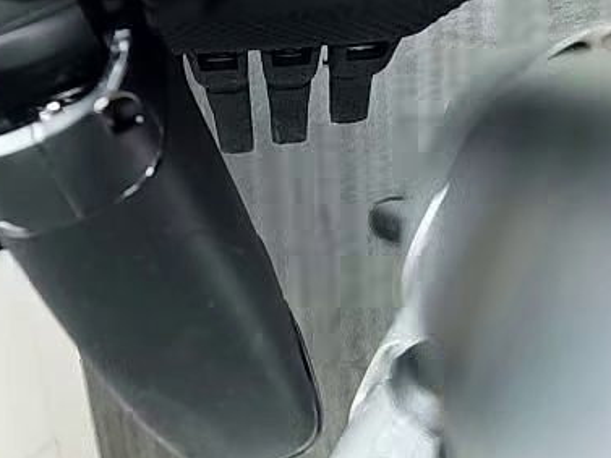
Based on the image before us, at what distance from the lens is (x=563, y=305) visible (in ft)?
0.336

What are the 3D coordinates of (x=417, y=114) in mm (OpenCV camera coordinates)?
(134, -142, 617)

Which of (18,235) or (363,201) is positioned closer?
(18,235)

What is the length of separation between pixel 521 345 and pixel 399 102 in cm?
54.9

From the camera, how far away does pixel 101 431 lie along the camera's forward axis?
97.0 cm

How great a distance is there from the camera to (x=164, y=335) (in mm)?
79

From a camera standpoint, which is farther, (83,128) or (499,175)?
(499,175)

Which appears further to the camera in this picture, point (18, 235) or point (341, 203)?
point (341, 203)

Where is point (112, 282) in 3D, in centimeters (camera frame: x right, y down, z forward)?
(-2.8, 0.8, 6.9)

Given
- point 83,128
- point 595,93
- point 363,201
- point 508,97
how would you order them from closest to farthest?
point 83,128
point 595,93
point 508,97
point 363,201

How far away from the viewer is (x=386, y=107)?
628mm

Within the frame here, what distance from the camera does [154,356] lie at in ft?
0.267

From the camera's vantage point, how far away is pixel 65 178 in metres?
0.057

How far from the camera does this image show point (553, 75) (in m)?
0.148

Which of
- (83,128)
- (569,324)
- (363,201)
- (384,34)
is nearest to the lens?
(83,128)

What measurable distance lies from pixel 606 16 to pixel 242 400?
593mm

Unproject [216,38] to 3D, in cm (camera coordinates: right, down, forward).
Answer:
(-1.3, -2.9, 7.1)

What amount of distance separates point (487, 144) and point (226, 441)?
0.352 feet

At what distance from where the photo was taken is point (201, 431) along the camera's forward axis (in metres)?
0.097

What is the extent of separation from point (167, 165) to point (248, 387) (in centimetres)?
4.8

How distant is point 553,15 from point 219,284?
0.591 metres

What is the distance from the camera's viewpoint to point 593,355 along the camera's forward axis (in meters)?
0.095
